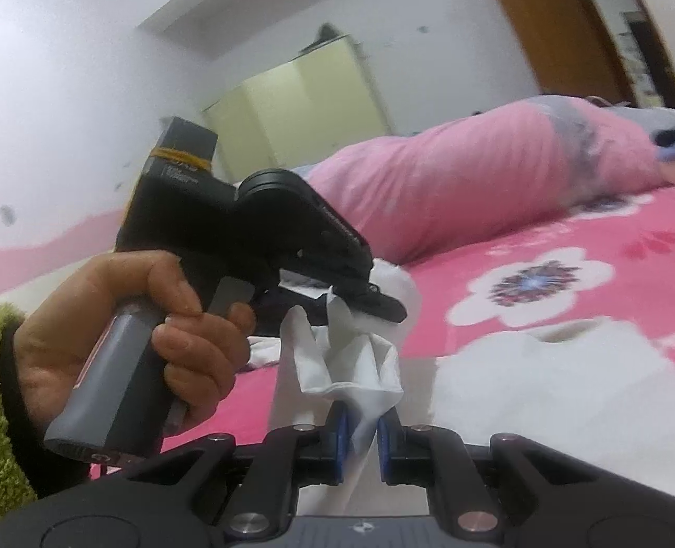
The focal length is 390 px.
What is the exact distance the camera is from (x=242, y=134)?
228.7 centimetres

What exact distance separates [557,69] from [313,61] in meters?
1.433

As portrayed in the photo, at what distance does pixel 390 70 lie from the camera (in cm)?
236.3

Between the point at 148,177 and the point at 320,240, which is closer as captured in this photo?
the point at 148,177

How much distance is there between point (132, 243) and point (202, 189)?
43mm

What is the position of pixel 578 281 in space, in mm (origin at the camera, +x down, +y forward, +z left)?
(2, 435, -308)

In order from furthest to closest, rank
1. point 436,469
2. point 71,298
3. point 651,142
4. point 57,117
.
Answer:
point 57,117 > point 651,142 > point 71,298 > point 436,469

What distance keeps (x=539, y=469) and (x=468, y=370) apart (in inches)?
9.93

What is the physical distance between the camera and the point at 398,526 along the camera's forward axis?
53 millimetres

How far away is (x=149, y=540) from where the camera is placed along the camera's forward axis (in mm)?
45

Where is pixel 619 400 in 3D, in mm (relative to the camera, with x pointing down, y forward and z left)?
(71, 180, -168)

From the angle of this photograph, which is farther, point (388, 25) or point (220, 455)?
point (388, 25)

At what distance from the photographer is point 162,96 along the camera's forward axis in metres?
2.010

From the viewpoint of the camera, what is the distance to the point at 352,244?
0.674 ft

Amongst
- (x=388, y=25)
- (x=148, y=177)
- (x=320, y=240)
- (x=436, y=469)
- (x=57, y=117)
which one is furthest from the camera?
(x=388, y=25)

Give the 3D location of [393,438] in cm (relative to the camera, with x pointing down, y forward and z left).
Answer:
(4.1, 9.1, -1.4)

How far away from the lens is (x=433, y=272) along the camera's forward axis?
0.714m

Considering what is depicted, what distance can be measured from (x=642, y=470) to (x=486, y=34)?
269.0cm

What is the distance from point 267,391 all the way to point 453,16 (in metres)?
2.620

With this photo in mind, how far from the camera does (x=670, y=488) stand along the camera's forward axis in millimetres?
110

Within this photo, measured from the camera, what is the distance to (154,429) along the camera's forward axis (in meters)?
0.123

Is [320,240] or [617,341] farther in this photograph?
[617,341]

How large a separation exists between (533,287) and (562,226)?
0.959 ft
